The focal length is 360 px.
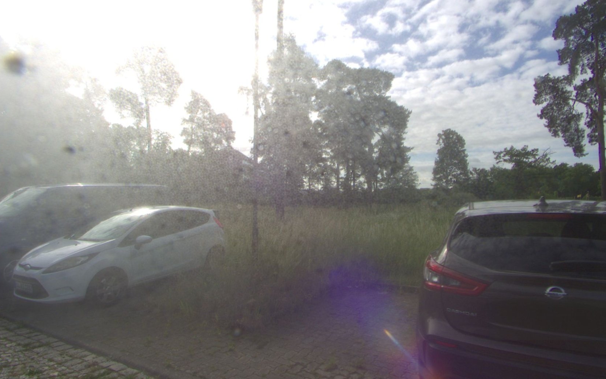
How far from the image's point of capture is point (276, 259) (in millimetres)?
6267

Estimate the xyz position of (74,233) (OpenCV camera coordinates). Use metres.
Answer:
(-4.15, 0.76, 6.34)

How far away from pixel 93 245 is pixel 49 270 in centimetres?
68

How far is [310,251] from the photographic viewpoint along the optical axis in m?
6.75

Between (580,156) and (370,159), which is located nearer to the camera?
(580,156)

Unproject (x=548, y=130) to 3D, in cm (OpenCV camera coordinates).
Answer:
(2628, -604, 3967)

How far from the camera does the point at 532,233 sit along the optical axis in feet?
9.20

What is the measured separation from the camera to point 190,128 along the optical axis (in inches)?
2676

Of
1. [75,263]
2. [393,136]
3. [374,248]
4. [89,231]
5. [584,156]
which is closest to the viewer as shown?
[75,263]

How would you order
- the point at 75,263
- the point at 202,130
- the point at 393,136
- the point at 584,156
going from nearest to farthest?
the point at 75,263, the point at 584,156, the point at 393,136, the point at 202,130

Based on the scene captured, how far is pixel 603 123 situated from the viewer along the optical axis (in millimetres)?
35670

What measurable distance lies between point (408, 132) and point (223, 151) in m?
31.0

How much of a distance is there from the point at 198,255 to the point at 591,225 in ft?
20.4

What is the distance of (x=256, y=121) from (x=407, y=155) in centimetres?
4535

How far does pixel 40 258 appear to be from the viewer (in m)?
5.16

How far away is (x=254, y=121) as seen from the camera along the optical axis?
20.7 feet

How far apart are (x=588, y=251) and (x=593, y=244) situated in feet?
2.58

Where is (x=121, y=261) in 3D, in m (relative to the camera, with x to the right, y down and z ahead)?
(-2.91, 1.10, 5.60)

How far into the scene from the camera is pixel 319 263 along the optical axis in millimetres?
6786

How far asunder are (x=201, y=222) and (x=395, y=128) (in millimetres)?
42375

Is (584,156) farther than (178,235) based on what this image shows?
Yes

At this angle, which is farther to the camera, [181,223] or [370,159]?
[370,159]

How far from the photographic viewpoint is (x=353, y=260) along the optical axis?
25.6 ft
